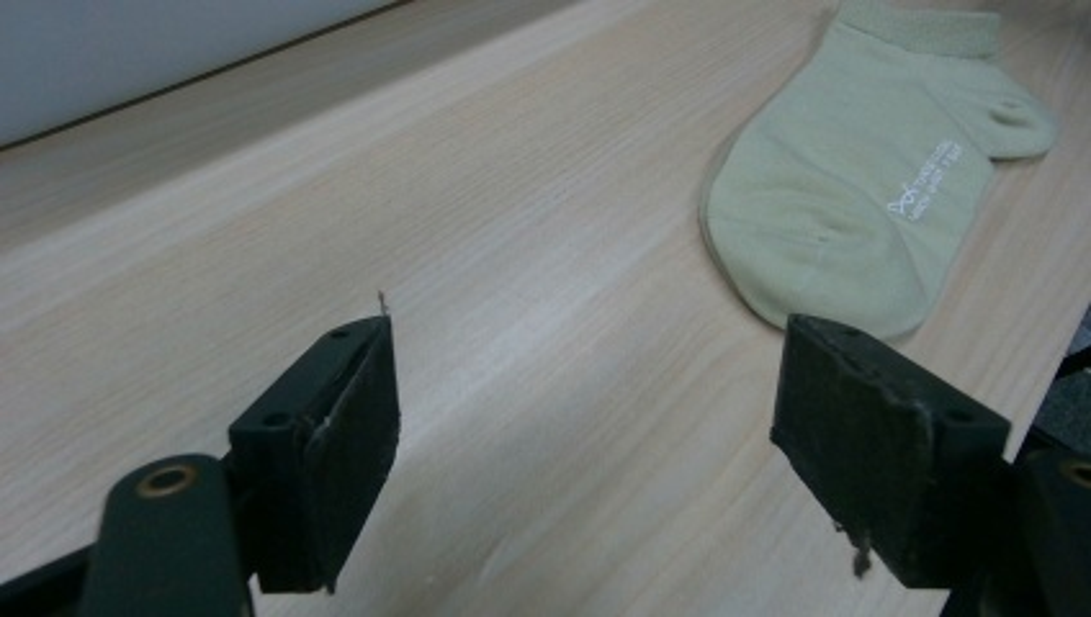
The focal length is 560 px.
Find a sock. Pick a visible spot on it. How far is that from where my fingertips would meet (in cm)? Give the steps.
Where the fingertips would meet: pixel (593, 345), depth ≈ 11.4 cm
Sock: pixel (873, 194), depth ≈ 19.5 cm
Ahead = object depth - fingertip depth = 19.5 - 11.4 = 8.1 cm
Right of the fingertips ≈ 10.6 cm
Down from the fingertips ≈ -4.8 cm
Total distance = sqrt(ahead^2 + right^2 + down^2) = sqrt(8.1^2 + 10.6^2 + (-4.8)^2) = 14.2 cm
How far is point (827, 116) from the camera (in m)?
0.21
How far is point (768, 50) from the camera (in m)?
0.23
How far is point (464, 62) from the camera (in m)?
0.19
